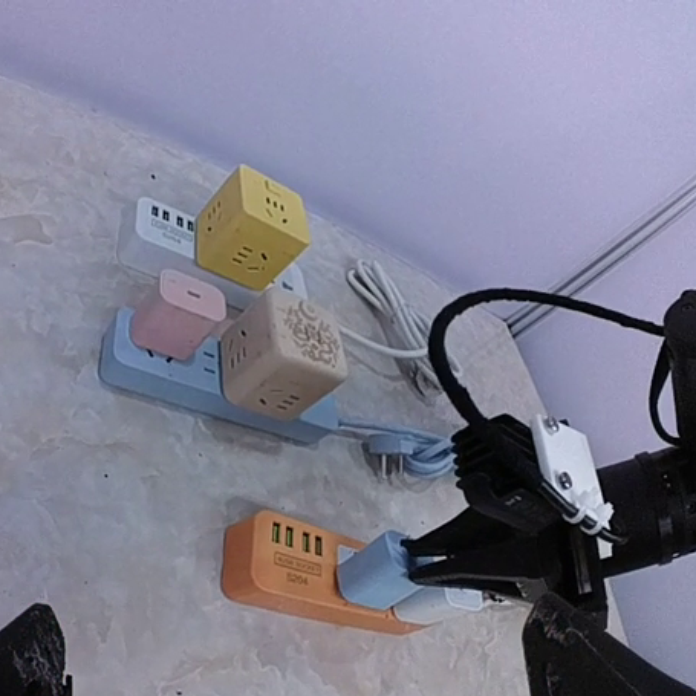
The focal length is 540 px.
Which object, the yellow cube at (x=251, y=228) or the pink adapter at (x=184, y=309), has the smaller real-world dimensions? the pink adapter
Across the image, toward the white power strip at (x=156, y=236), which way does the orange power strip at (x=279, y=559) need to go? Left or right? left
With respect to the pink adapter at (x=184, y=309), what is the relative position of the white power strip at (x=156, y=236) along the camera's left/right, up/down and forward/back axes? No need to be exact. 37 mm left; 62 mm up; 80 mm forward
